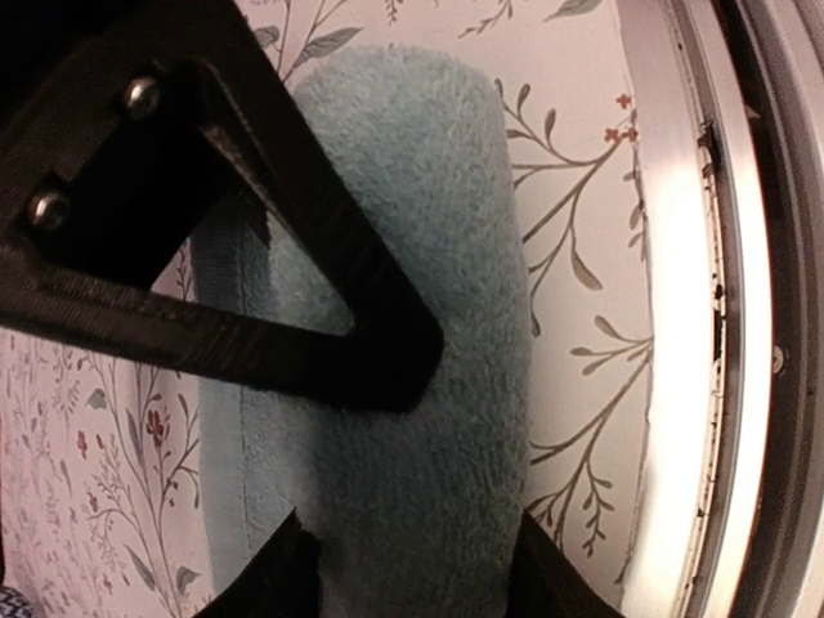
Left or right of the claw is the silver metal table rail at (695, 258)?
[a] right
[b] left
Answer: a
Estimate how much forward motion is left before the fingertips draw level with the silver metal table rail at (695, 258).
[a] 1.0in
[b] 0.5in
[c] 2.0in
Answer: a
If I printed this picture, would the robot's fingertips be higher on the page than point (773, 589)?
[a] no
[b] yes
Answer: b
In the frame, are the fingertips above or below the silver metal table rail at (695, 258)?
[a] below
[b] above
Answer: a
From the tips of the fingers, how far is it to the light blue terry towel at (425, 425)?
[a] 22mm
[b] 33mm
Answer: b
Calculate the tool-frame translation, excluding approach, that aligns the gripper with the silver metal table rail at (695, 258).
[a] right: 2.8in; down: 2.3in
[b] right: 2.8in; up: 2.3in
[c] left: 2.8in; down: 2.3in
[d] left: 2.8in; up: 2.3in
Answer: b
